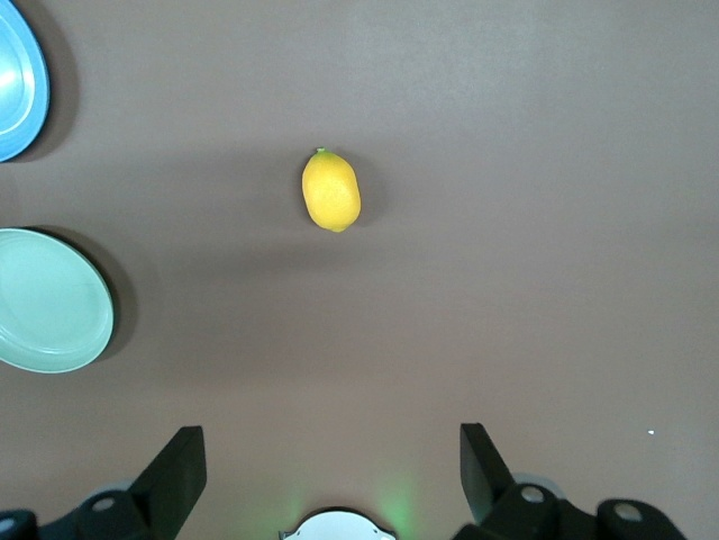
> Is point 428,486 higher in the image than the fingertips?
No.
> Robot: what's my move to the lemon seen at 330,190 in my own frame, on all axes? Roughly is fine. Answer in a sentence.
To land the fingertips on the lemon seen at 330,190, translate the gripper 1 inch left, 4 inches up and 12 inches forward.
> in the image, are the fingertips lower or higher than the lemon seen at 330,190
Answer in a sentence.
The fingertips are lower in the image.
